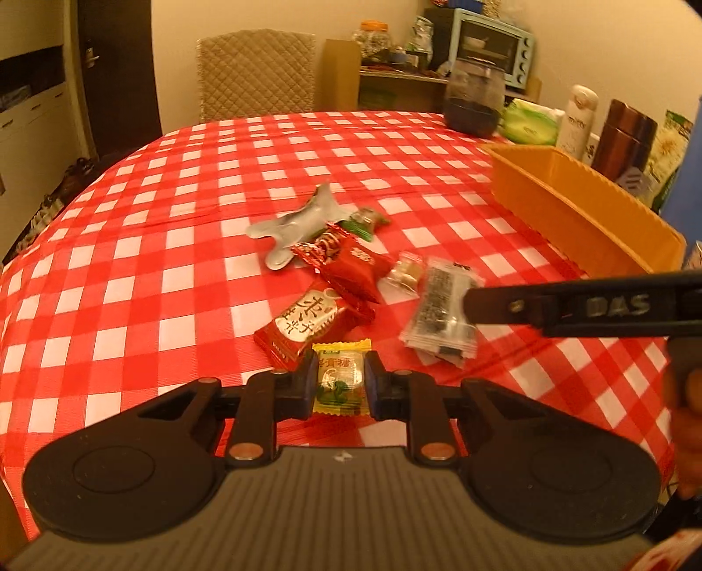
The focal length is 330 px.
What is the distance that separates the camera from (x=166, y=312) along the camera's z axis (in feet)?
0.702

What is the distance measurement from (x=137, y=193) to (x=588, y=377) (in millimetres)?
502

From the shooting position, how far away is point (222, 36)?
843mm

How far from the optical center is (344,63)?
0.998 metres

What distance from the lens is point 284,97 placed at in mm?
1055

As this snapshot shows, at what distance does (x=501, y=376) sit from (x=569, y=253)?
19.5 cm

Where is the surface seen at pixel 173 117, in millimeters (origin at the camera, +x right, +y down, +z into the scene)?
(-716, -684, 1145)

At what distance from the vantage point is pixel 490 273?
0.268 m

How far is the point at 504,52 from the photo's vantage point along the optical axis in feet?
3.453

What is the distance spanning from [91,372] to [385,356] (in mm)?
201

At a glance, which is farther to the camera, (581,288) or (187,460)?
(581,288)

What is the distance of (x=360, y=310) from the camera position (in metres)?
0.204

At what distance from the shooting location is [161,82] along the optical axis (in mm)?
1030

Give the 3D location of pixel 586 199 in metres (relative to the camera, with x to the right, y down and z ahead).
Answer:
(0.367, -0.117, 0.380)

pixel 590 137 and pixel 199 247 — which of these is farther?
pixel 590 137

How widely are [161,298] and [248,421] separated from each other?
0.631 feet

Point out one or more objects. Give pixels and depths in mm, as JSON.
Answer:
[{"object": "silver wrapper", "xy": [299, 225], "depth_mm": 270}, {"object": "red rice-cracker packet", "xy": [303, 323], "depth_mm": 185}, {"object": "yellow candy", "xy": [341, 378], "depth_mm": 133}, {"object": "green candy", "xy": [365, 220], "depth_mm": 293}, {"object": "red wrapper", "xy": [352, 267], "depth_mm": 223}]

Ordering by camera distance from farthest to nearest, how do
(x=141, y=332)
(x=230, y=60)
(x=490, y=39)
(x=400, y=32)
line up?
(x=400, y=32) → (x=490, y=39) → (x=230, y=60) → (x=141, y=332)
